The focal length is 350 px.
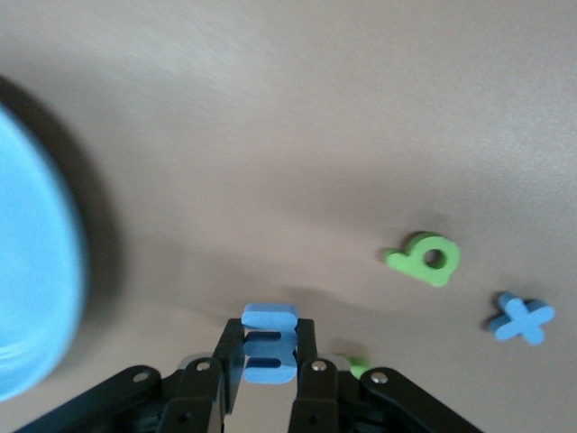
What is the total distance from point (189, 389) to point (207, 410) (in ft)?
0.05

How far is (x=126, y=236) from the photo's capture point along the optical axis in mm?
190

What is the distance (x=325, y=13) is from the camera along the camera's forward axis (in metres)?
0.15

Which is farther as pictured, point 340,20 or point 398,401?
point 340,20

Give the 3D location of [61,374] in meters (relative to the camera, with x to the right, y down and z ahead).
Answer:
(-0.145, 0.098, 0.219)

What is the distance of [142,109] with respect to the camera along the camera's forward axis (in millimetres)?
172

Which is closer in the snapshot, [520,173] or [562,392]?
[520,173]

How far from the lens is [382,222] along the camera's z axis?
176 mm

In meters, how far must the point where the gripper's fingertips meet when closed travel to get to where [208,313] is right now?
0.05

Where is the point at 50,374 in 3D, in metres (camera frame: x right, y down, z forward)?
(-0.152, 0.098, 0.220)

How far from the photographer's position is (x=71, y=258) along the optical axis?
0.17 metres

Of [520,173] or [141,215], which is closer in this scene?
[520,173]

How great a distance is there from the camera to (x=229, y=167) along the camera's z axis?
6.91 inches

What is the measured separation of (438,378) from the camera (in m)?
0.20

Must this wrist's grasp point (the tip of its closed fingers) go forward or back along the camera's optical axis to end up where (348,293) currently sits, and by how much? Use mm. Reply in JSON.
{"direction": "forward", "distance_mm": 24}

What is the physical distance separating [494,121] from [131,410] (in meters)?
0.18

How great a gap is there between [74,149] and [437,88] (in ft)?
0.60

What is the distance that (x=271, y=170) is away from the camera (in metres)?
0.17

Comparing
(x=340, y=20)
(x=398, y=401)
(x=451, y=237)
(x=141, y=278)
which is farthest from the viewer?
(x=141, y=278)

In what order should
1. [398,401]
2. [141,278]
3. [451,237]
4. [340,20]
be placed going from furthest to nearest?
1. [141,278]
2. [451,237]
3. [340,20]
4. [398,401]

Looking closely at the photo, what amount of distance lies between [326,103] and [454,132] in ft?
0.20

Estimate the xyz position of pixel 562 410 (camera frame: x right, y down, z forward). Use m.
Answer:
(0.152, 0.107, 0.195)

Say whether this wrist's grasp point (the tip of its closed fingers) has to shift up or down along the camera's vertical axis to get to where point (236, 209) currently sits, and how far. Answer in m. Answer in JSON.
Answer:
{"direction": "up", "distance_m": 0.068}

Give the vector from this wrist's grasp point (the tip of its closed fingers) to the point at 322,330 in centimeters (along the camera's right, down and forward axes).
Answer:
(2.8, -0.1, 3.1)

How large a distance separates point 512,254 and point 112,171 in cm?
20.9

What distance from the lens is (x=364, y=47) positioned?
0.16 meters
